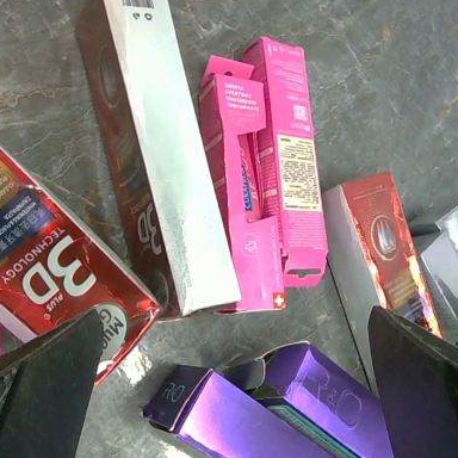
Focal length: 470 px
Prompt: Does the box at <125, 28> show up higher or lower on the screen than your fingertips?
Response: higher

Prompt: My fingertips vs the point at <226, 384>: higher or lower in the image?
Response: higher

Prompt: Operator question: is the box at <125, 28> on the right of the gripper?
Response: nope

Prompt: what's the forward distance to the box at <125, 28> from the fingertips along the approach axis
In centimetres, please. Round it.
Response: 18cm

